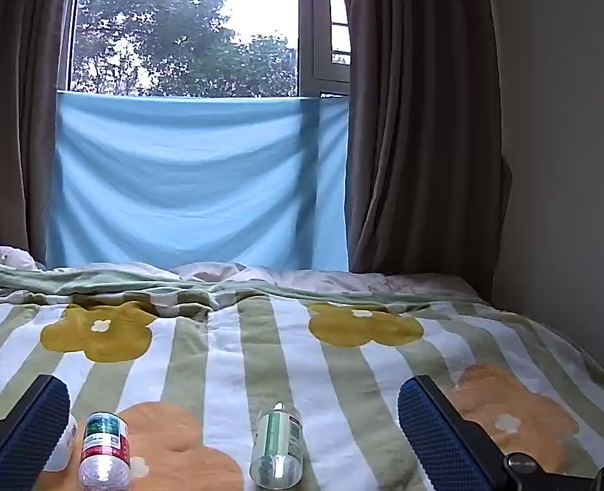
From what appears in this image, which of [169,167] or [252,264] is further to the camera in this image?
[252,264]

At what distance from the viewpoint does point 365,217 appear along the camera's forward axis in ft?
4.177

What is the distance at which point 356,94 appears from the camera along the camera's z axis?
3.976ft

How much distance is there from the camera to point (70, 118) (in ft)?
3.748

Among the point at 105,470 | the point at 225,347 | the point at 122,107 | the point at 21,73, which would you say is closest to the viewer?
the point at 105,470

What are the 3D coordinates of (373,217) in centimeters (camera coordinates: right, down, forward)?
(23.2, -9.1, 125.2)

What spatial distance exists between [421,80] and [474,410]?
1032mm

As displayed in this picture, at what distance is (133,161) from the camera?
1237 millimetres

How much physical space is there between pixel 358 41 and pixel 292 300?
2.839 feet

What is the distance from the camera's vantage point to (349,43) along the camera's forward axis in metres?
1.203

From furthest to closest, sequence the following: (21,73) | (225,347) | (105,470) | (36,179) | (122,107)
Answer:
1. (122,107)
2. (36,179)
3. (21,73)
4. (225,347)
5. (105,470)

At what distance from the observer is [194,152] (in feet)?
4.202

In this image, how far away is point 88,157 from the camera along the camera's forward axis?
1.194m

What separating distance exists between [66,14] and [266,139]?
0.843 m

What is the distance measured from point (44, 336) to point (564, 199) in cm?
138.5

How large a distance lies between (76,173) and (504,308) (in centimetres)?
157.0

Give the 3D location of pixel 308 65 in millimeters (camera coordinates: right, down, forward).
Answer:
(44, -649, 1316)

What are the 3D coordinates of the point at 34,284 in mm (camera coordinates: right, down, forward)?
(-658, 93, 804)

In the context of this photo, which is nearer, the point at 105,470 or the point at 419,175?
the point at 105,470

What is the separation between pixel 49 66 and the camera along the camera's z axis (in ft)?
3.144

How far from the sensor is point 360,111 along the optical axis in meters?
1.212

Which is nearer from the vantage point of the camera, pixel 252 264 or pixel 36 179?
pixel 36 179

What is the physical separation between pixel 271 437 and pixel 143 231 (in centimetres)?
104.8
